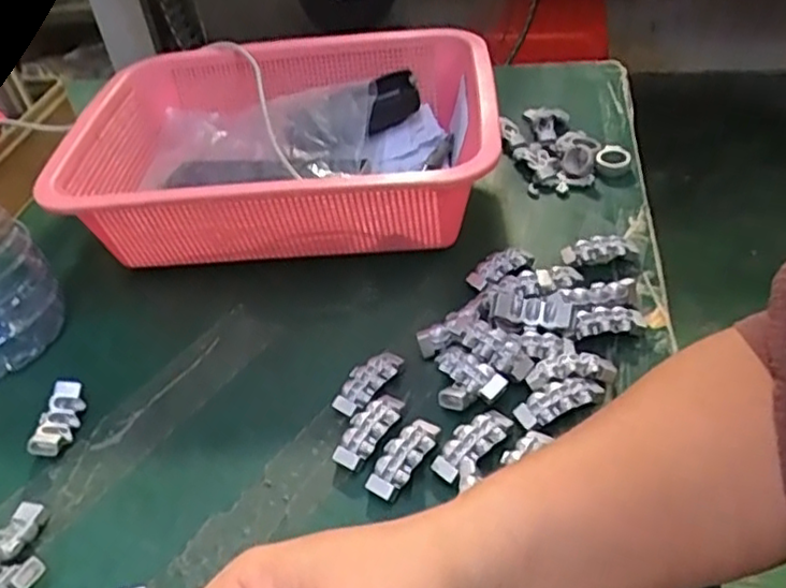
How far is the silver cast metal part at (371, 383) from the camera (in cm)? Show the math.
Edges: (392, 353), (335, 410)
True size ≈ 4.6 cm
Apparent size = √((392 - 335)² + (410 - 353)²) = 81 px
Focal length ≈ 700 px
Depth = focal length · true size / apparent size = 700 · 4.6 / 81 = 39.8 cm
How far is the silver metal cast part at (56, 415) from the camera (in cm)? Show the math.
Edges: (78, 381), (42, 457)
True size ≈ 4.8 cm
Apparent size = √((78 - 42)² + (457 - 381)²) = 84 px
Depth = focal length · true size / apparent size = 700 · 4.8 / 84 = 40.0 cm
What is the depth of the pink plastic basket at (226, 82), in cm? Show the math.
Edges: (36, 178), (501, 145)
True size ≈ 35.1 cm
Apparent size = √((501 - 36)² + (178 - 145)²) = 466 px
Depth = focal length · true size / apparent size = 700 · 35.1 / 466 = 52.7 cm
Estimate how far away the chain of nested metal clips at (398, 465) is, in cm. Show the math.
Edges: (428, 421), (374, 494)
True size ≈ 4.6 cm
Apparent size = √((428 - 374)² + (494 - 421)²) = 91 px
Depth = focal length · true size / apparent size = 700 · 4.6 / 91 = 35.4 cm
